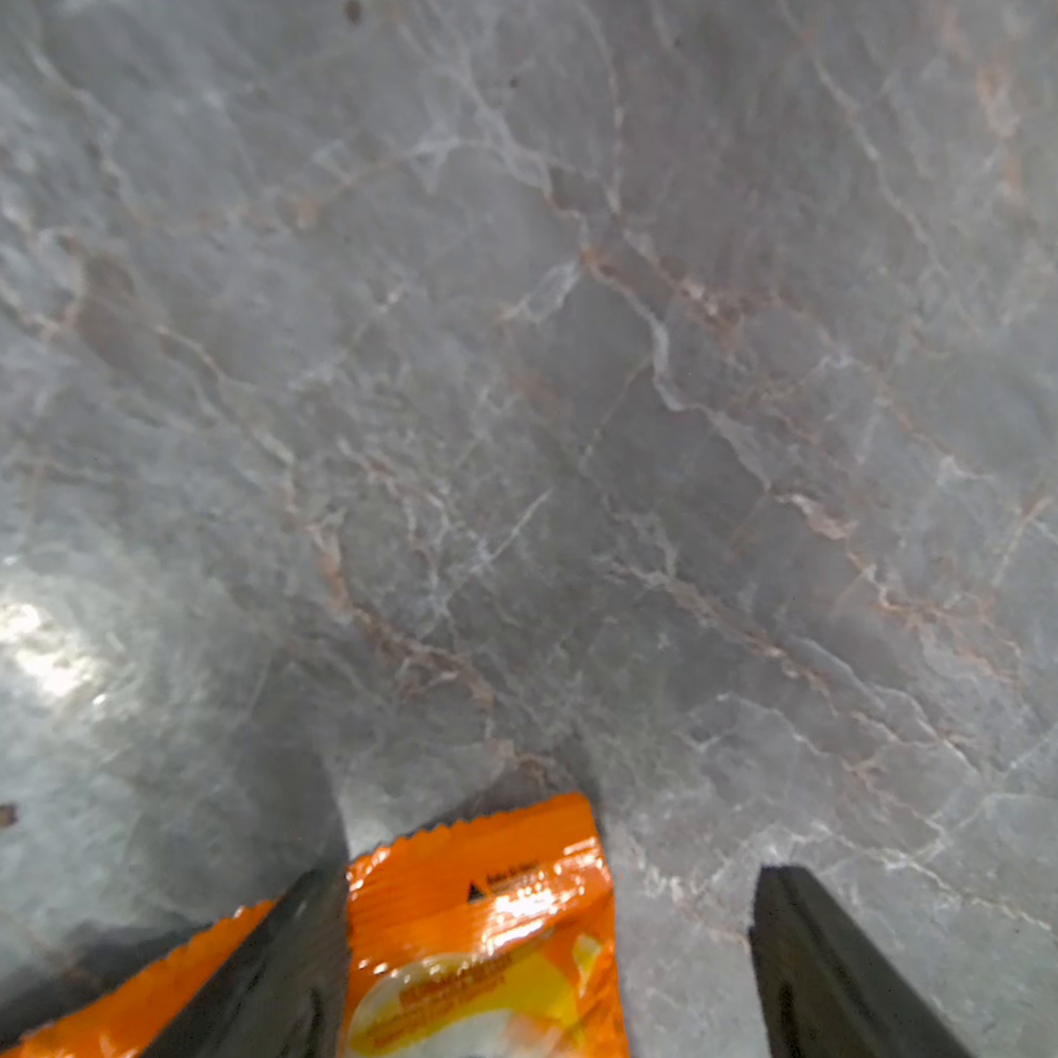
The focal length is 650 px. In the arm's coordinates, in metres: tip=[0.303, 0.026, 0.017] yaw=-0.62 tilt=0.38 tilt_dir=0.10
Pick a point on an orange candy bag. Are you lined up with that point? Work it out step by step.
Orange candy bag: at (481, 1050)
Spot straight below the gripper: (533, 894)
Gap right in the picture ≈ -0.010 m
Gap up in the picture ≈ -0.017 m
Picture right, in the arm's axes = (cos(yaw), sin(yaw)) = (cos(-0.62), sin(-0.62)) = (0.814, -0.581)
Picture up, in the arm's axes = (-sin(yaw), cos(yaw)) = (0.581, 0.814)
Move = gap right * picture right + gap up * picture up = -0.010 * (0.814, -0.581) + (-0.017) * (0.581, 0.814) = (-0.018, -0.008) m
Goal = tip + move = (0.303, 0.026) + (-0.018, -0.008) = (0.285, 0.018) m
Distance to move = sqrt((-0.018)^2 + (-0.008)^2) = 0.01970 m
Lined up (within 0.02 m)? 0.01970 < 0.02, so yes
